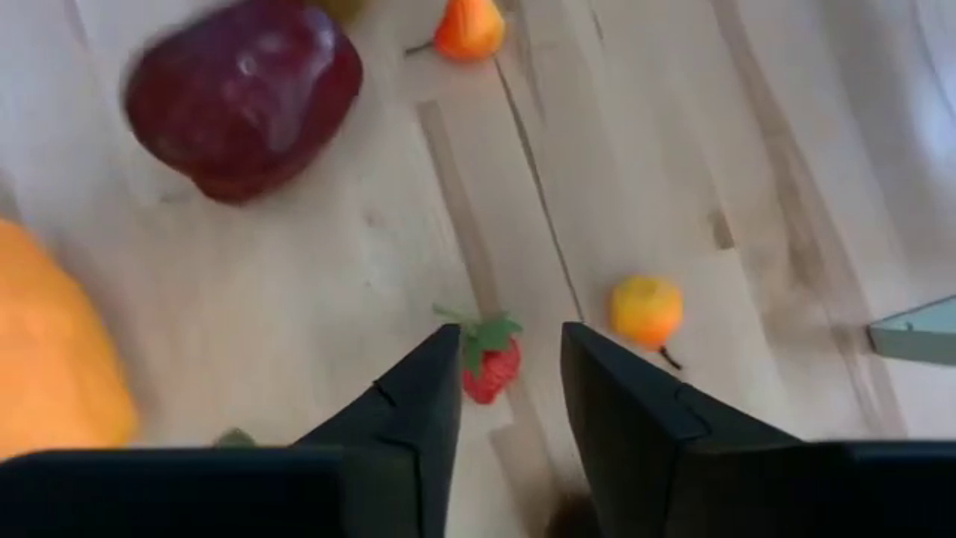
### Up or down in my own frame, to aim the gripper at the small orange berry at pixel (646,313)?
down

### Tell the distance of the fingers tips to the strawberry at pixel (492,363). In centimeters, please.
8.9 cm

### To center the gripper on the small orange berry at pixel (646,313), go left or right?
right

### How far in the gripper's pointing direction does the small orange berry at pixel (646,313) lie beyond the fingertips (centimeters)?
9.1 cm

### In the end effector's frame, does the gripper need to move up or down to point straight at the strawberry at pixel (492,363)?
down

